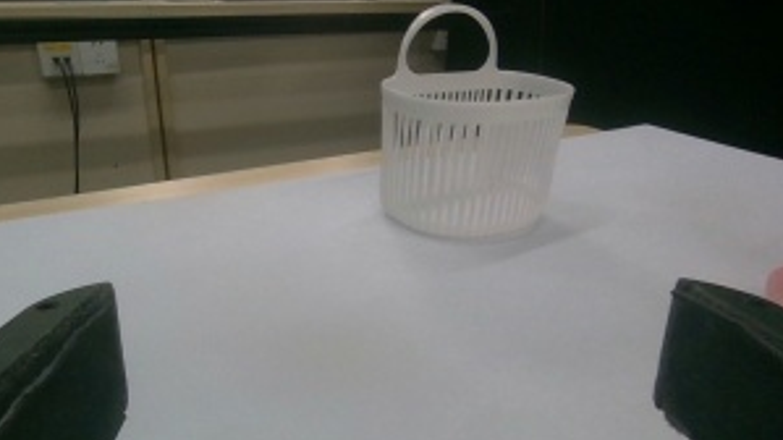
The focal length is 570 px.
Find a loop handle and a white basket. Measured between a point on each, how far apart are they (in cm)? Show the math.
Loop handle: at (449, 9), depth ≈ 39.3 cm
White basket: at (472, 124), depth ≈ 34.2 cm
Difference across the image ≈ 9.3 cm
Depth difference = 39.3 - 34.2 = 5.1 cm
Distance = sqrt(difference across the image^2 + depth difference^2) = sqrt(9.3^2 + 5.1^2) = 10.6 cm
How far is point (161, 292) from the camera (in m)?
0.32
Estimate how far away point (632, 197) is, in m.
0.47
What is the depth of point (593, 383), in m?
0.26
